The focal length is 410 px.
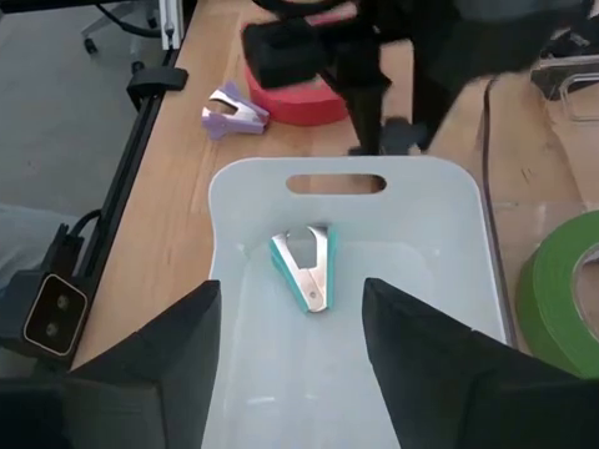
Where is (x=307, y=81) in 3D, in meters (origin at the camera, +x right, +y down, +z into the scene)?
(0.004, -0.074, 0.212)

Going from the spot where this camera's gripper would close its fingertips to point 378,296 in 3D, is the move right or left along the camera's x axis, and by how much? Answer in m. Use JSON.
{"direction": "right", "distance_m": 0.019}

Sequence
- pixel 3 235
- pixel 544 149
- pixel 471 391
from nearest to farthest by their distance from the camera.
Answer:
1. pixel 471 391
2. pixel 544 149
3. pixel 3 235

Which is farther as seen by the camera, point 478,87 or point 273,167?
point 478,87

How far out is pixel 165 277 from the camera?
0.921ft

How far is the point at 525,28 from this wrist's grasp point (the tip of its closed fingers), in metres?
0.142

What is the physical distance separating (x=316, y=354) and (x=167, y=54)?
14.05 inches

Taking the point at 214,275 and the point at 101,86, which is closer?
the point at 214,275

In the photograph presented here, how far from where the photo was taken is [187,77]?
0.401 metres

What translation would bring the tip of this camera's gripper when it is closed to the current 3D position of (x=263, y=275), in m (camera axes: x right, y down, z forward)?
(-0.023, 0.015, 0.162)

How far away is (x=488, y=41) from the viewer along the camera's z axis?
0.543 ft

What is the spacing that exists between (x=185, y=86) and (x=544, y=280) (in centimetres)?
34.0

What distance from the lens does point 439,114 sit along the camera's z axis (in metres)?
0.257

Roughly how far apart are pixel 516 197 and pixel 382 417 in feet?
0.587

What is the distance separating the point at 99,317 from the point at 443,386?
25.9cm

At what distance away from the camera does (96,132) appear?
1.460 m

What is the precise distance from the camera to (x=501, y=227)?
287 millimetres

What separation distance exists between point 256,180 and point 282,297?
0.079m

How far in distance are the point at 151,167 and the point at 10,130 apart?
1.600 m

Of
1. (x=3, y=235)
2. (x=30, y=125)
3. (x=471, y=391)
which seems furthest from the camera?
(x=30, y=125)

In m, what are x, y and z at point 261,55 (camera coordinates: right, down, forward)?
(-0.020, -0.085, 0.202)

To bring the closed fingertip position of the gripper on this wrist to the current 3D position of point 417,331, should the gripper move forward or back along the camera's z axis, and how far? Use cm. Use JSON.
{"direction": "back", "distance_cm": 3.1}

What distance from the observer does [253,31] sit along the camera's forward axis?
0.714 ft

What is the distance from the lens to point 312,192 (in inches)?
10.27

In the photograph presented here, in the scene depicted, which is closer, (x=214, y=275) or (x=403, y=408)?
(x=403, y=408)

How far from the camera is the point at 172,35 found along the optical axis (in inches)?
16.93

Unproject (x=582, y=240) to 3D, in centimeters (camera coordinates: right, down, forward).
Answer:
(16.2, 0.9, 25.0)
